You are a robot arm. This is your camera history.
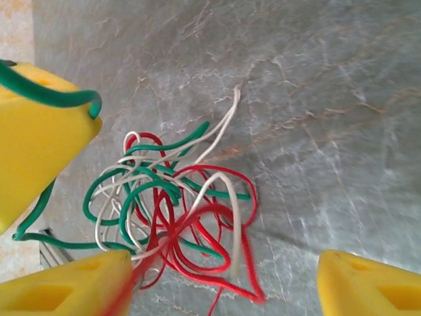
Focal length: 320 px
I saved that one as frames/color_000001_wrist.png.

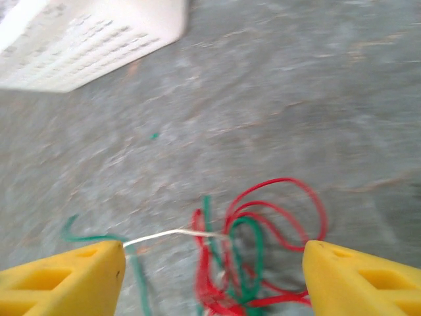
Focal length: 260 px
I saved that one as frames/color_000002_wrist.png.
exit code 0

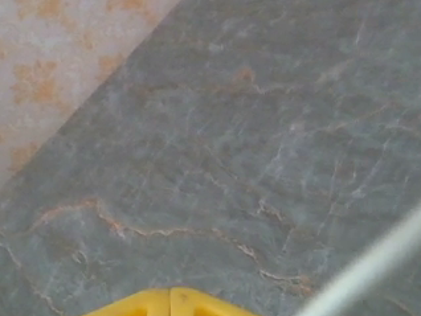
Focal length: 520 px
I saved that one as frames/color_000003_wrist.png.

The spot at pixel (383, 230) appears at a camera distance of 26.1 centimetres.
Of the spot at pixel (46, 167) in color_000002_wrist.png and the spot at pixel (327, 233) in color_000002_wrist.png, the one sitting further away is the spot at pixel (46, 167) in color_000002_wrist.png.
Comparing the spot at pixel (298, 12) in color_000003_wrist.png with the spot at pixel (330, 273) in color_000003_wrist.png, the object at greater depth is the spot at pixel (298, 12) in color_000003_wrist.png.
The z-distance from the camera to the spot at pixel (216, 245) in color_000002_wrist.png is 16.4 centimetres.
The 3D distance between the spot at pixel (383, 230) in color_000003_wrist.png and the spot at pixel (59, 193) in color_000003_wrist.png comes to 28.9 centimetres.
